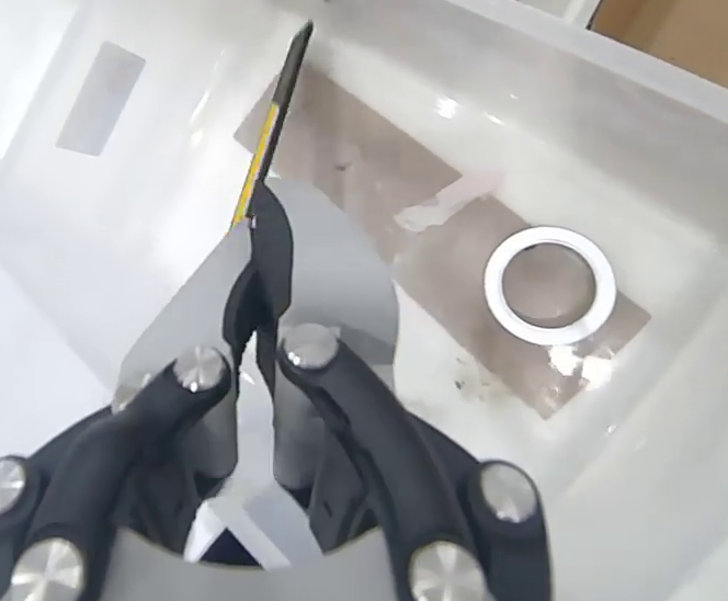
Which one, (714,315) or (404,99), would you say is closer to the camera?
(714,315)

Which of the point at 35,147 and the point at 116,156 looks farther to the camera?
the point at 116,156

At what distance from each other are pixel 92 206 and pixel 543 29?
243mm

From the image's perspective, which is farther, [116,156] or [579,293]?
[116,156]

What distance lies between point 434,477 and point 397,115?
22.4cm

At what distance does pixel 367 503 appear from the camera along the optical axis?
78 mm

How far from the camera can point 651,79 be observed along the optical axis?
0.501 feet

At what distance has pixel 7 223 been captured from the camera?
23.3 centimetres

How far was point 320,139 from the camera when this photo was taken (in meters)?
0.275

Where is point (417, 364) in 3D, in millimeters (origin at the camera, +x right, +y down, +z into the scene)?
(25, 30, 266)

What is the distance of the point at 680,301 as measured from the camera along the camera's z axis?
23.9 cm

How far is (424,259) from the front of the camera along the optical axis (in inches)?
10.35

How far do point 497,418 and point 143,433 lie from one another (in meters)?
0.206

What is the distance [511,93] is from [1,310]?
58.60 inches

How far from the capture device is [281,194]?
11.5 cm

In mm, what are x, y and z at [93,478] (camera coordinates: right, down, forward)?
(-35, 24, 67)

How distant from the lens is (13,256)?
0.785 ft

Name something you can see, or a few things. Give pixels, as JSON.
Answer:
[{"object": "white ring", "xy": [550, 284]}, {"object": "yellow-and-black caliper", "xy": [276, 110]}]
